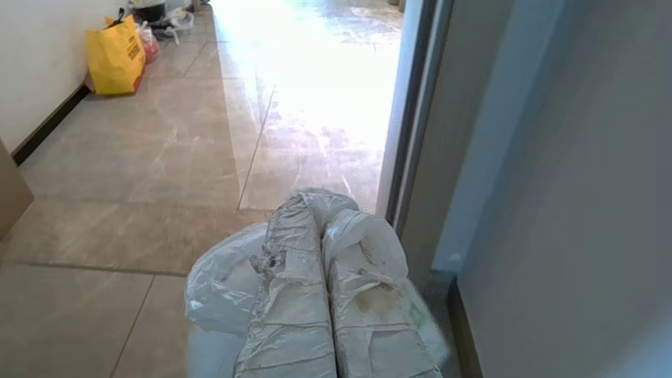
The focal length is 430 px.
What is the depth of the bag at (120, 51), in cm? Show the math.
True size ≈ 22.7 cm
Edge pixels: (87, 61), (141, 46)
Size in pixels = √((141 − 87)² + (61 − 46)²) = 56 px
Depth = focal length × true size ÷ size in pixels = 430 × 22.7 ÷ 56 = 174.3 cm
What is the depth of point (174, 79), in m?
1.822
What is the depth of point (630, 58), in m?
0.450
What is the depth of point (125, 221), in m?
1.180
